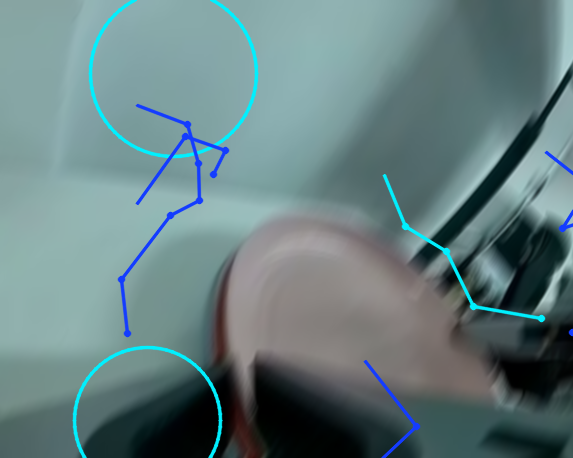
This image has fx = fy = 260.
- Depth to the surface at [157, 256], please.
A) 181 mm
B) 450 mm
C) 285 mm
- A
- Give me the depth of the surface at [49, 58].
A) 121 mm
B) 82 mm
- A
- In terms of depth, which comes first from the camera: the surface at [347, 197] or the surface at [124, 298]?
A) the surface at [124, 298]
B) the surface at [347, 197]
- A
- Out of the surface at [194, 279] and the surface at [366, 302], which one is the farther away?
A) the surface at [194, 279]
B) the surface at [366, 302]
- B
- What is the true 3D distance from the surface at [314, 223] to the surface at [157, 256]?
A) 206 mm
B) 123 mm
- B
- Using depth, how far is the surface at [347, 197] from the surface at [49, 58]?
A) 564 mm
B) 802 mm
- B
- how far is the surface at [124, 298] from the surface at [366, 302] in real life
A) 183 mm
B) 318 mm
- A
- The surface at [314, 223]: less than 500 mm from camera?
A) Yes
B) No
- A
